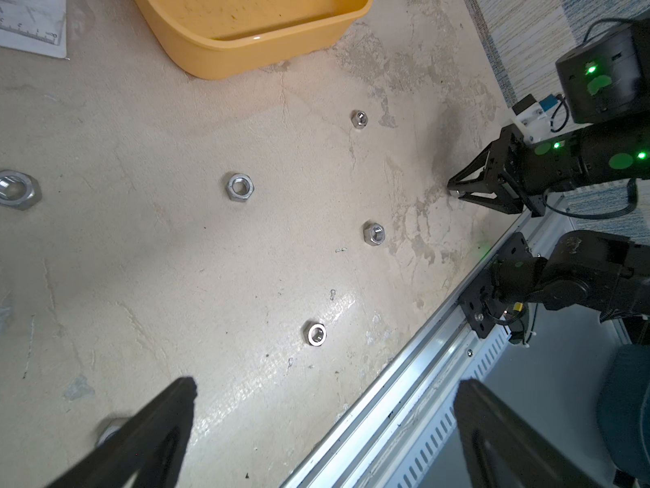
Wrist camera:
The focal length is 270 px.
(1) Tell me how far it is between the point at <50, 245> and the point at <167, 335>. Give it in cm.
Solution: roughly 10.5 cm
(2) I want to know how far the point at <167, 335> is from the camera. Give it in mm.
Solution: roughly 236 mm
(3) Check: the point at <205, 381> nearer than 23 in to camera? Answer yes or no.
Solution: yes
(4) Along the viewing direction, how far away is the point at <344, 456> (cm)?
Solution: roughly 29.6 cm
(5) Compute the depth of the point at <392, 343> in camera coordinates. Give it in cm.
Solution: roughly 34.0 cm
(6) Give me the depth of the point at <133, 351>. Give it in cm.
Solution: roughly 22.5 cm
